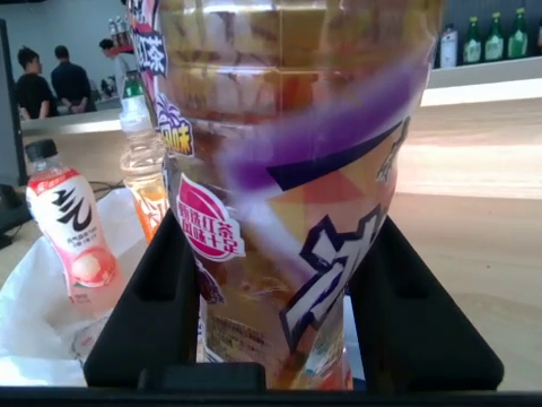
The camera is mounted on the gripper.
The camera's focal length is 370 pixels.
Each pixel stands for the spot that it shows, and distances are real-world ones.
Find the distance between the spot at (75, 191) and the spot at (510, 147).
Around 551 mm

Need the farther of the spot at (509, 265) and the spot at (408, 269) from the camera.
The spot at (509, 265)

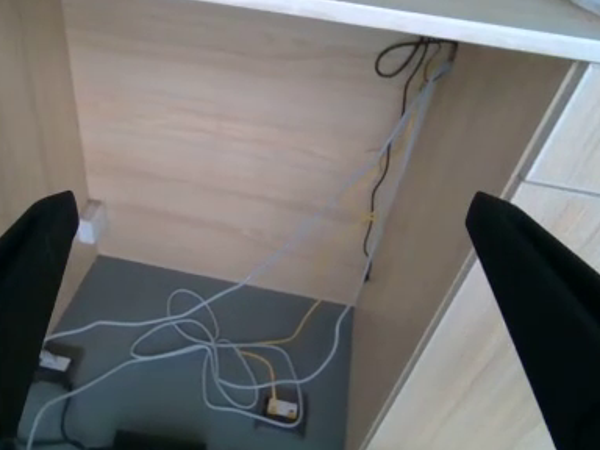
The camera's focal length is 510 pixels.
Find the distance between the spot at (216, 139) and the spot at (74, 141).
Around 334 mm

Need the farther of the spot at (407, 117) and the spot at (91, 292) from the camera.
The spot at (91, 292)

